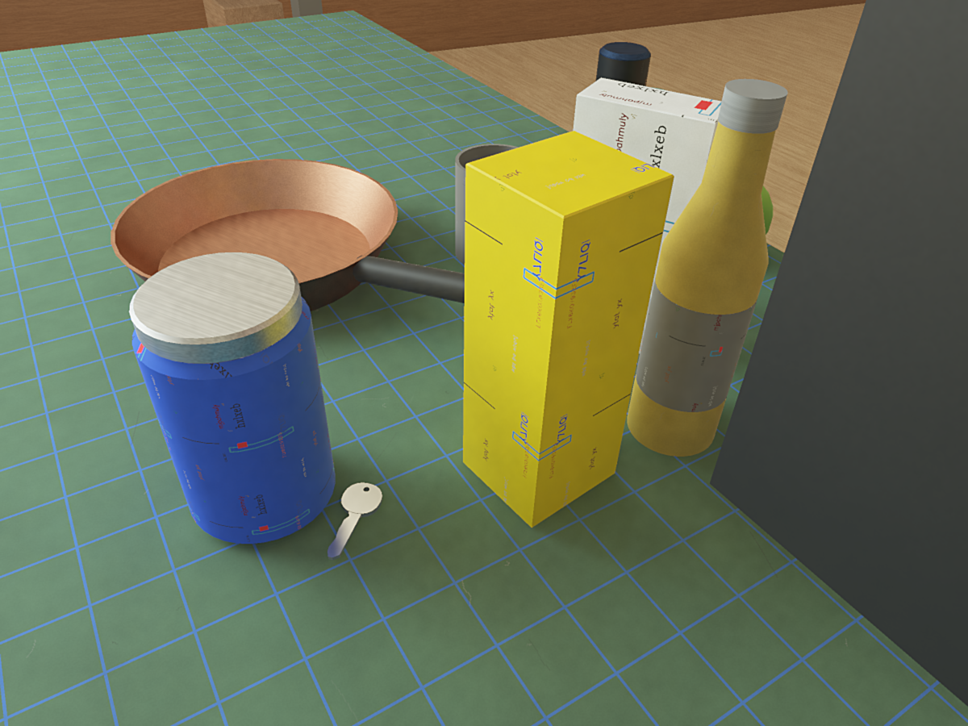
In this picture, how far from the camera is the box at pixel 555,313?
1. 20.3 centimeters 2. 33.8 centimeters 3. 12.2 centimeters 4. 7.3 centimeters

2

Estimate the true distance between the spot at pixel 645,340 and the key at pixel 356,510.
1. 10.8 centimeters 2. 20.7 centimeters

2

Which is the more faraway one, the jar at pixel 236,393 or the key at pixel 356,510?
1. the key 2. the jar

1

Where along the depth axis is the bottle at pixel 707,281, counting from the camera?
1. 57.3 centimeters 2. 40.1 centimeters

2

